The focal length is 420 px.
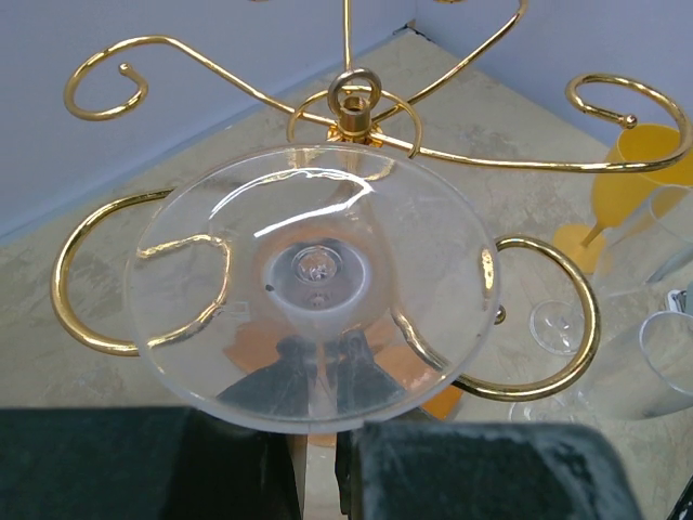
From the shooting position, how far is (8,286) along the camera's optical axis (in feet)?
1.602

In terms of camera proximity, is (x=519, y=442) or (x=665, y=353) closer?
(x=519, y=442)

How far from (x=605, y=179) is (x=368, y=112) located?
36.0cm

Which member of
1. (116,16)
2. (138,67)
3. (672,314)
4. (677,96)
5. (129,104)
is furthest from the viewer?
(677,96)

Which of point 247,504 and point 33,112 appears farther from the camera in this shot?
point 33,112

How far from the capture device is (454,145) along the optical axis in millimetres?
628

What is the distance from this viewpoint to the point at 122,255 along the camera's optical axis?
0.514 meters

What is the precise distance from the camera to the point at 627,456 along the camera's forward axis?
0.407 meters

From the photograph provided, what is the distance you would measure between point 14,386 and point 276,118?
0.475 m

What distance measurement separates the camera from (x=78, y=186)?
0.567 metres

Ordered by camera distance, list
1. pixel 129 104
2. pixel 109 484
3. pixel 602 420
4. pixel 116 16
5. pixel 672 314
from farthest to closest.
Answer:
pixel 116 16, pixel 602 420, pixel 672 314, pixel 129 104, pixel 109 484

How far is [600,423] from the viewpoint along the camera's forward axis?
1.386ft

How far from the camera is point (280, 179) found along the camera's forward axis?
0.297ft

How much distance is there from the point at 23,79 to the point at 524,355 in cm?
62.4

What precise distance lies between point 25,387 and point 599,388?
533 mm

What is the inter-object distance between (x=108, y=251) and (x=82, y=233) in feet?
1.472

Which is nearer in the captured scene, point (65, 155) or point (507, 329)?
point (507, 329)

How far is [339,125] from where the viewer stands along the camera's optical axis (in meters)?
0.173

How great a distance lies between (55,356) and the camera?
445mm

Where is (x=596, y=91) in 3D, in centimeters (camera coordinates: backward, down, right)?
(-64.1, -26.5, 37.6)

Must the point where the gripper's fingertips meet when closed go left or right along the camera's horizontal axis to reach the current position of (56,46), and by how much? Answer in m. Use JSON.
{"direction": "left", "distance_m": 0.314}

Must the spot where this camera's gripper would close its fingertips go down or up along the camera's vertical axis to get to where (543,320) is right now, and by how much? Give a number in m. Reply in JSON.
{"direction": "down", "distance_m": 0.040}

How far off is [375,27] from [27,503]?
0.865 metres

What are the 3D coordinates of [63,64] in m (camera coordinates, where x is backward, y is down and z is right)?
(-0.470, -0.225, -0.326)

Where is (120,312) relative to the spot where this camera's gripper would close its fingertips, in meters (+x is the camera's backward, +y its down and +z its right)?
(-0.326, 0.031, -0.254)

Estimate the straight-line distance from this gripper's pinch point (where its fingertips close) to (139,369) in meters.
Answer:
0.374

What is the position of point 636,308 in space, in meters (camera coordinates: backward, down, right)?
(-0.493, 0.053, 0.336)
